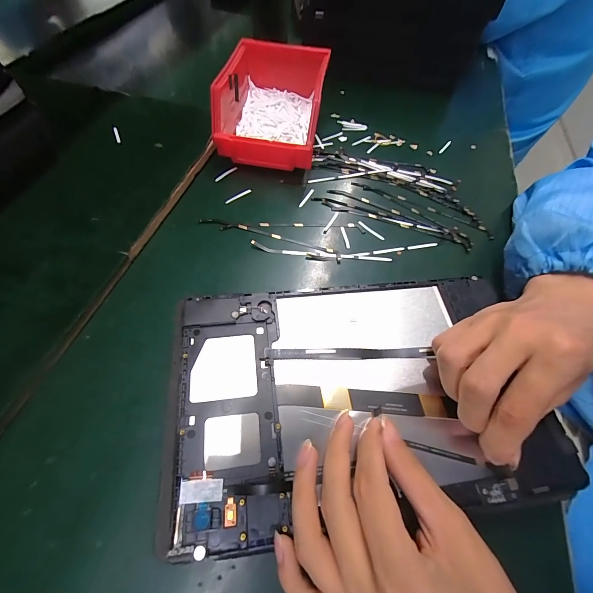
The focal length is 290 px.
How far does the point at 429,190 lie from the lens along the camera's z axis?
0.329 meters

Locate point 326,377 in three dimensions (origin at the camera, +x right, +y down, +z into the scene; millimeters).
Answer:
(20, 54, 195)

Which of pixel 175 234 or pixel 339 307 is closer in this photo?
pixel 339 307

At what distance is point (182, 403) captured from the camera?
17.8 cm

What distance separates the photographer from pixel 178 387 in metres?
0.183

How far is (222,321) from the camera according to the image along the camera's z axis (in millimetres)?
204

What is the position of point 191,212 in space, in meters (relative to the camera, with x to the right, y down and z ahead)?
(-0.105, -0.084, 0.291)

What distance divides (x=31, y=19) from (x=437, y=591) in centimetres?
144.9

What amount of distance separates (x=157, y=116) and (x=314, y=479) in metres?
0.418

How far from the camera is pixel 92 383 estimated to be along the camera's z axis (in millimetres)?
201

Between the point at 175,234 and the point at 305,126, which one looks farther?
the point at 305,126

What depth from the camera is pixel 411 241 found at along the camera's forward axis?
11.41 inches

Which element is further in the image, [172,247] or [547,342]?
[172,247]

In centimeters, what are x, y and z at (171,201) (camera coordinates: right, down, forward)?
(-12.4, -9.4, 28.9)

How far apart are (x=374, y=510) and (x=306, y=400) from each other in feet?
0.227

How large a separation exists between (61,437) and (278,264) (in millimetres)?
196

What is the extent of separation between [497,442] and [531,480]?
4.4cm

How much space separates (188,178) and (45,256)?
0.477 feet

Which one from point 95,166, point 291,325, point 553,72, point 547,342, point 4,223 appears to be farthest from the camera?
point 553,72

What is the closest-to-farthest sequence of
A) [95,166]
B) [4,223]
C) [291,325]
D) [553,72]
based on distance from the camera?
1. [291,325]
2. [4,223]
3. [95,166]
4. [553,72]

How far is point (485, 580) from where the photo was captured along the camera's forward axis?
12.8cm

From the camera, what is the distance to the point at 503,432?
0.156m

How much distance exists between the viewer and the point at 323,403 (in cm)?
18.6
